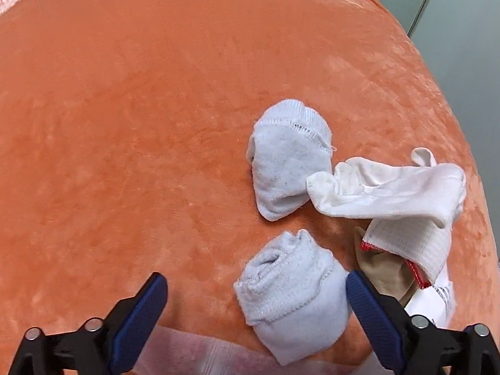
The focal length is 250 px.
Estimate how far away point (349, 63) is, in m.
0.251
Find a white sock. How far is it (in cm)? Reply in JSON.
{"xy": [291, 141], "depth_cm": 13.6}
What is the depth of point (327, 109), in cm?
20.8
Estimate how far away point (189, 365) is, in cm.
11.1
